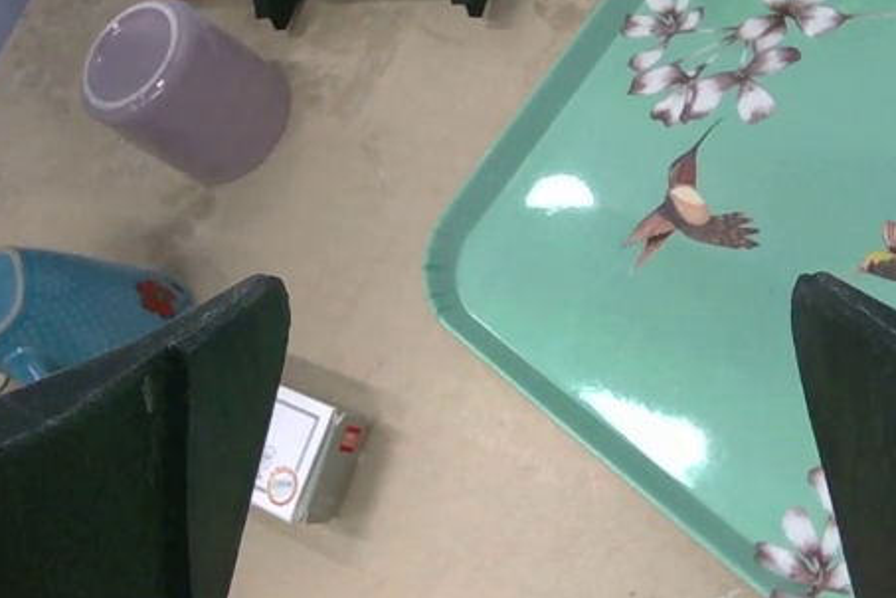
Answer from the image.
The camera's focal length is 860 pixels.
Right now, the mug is 15.3 in from the gripper tips.
